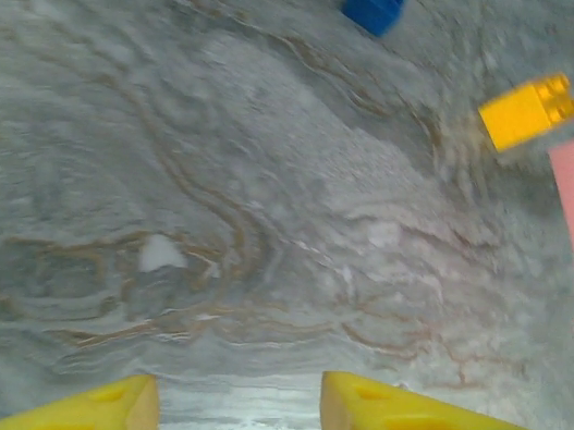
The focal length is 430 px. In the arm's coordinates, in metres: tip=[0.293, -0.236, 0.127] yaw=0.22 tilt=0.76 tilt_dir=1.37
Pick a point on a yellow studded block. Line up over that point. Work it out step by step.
Yellow studded block: at (536, 107)
Going straight down, the gripper lands at: (149, 366)
Gap right in the image ~ 0.229 m
Gap up in the image ~ 0.154 m
Image right, in the arm's axes = (cos(yaw), sin(yaw)) = (cos(0.22), sin(0.22)) = (0.976, 0.218)
Image up, in the arm's axes = (-sin(yaw), cos(yaw)) = (-0.218, 0.976)
Move = gap right * image right + gap up * image up = 0.229 * (0.976, 0.218) + 0.154 * (-0.218, 0.976) = (0.190, 0.200) m
Goal = tip + move = (0.293, -0.236) + (0.190, 0.200) = (0.483, -0.036) m
Distance to move = sqrt(0.190**2 + 0.200**2) = 0.276 m
Lined up already (within 0.02 m)? 0.276 >= 0.02, so no
